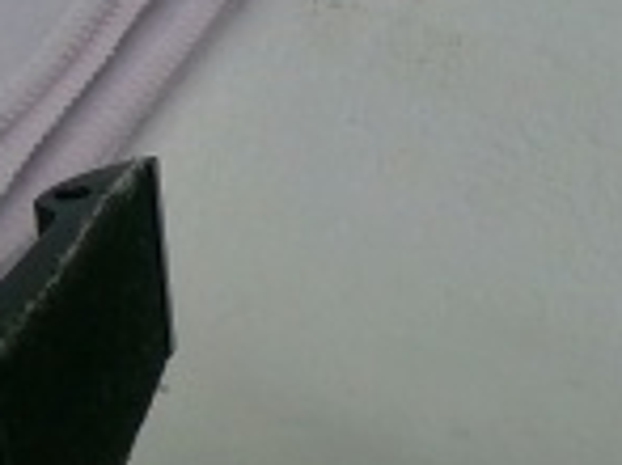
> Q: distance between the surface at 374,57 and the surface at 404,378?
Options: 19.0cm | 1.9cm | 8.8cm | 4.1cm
8.8cm
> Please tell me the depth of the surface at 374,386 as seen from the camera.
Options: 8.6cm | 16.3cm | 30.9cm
16.3cm
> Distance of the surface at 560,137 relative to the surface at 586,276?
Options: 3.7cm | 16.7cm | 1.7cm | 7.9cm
3.7cm
